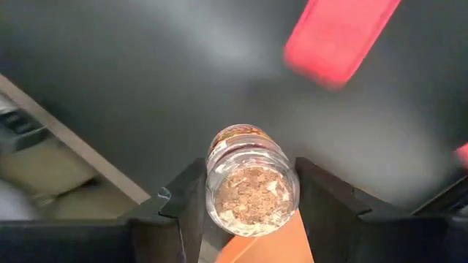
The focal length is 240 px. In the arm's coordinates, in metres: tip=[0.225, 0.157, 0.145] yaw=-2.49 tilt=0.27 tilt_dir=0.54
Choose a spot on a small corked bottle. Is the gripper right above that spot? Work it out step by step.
Small corked bottle: at (252, 183)
Where the gripper would land: (255, 170)
Gap right in the picture ~ 0.003 m
Gap up in the picture ~ 0.005 m, after correcting for the viewing angle (in raw pixels, the point is below the landing spot)
Picture right, in the arm's axes = (cos(yaw), sin(yaw)) = (cos(-2.49), sin(-2.49)) = (-0.795, -0.606)
Picture up, in the arm's axes = (-sin(yaw), cos(yaw)) = (0.606, -0.795)
Move = gap right * picture right + gap up * picture up = 0.003 * (-0.795, -0.606) + 0.005 * (0.606, -0.795) = (0.001, -0.006) m
Target = tip + move = (0.225, 0.157) + (0.001, -0.006) = (0.226, 0.151) m
Length of the move = sqrt(0.001**2 + (-0.006)**2) = 0.006 m
Lined up (within 0.02 m)? 0.006 < 0.02, so yes
